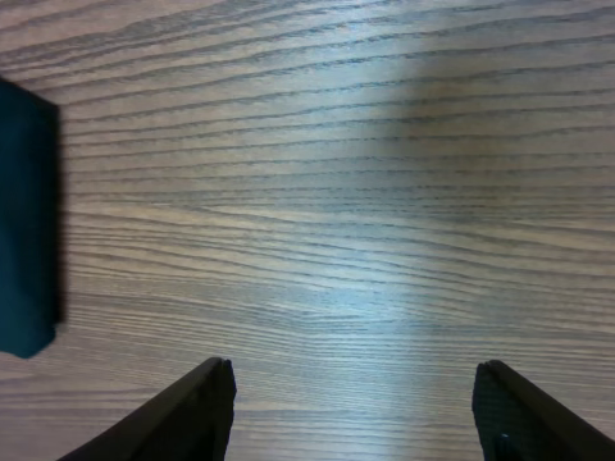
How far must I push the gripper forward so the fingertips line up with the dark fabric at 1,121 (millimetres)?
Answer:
The forward offset of the dark fabric at 1,121 from the gripper's fingertips along the approach axis is 172 millimetres.
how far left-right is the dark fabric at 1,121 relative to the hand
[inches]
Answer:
Centering the tool tip on the dark fabric at 1,121 calls for a sideways translation of 8.1 inches to the left.
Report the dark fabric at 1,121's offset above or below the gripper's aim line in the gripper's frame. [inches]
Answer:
The TCP, moving up or down in the tool frame to center on the dark fabric at 1,121, needs to go 1.1 inches up.
